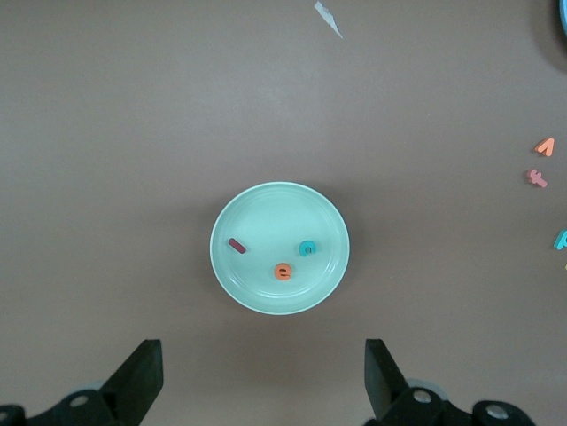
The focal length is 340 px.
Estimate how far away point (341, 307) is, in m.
0.538
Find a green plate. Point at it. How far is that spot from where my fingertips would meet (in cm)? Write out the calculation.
Where the fingertips would meet: pixel (264, 346), depth ≈ 16.4 cm
Green plate: pixel (275, 216), depth ≈ 49.8 cm
Ahead = object depth - fingertip depth = 49.8 - 16.4 = 33.4 cm
Right of the fingertips ≈ -0.6 cm
Down from the fingertips ≈ -6.2 cm
Distance = √(ahead² + right² + down²) = √(33.4² + (-0.6)² + (-6.2)²) = 34.0 cm
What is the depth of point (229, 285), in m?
0.500
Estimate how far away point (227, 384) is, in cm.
56.0
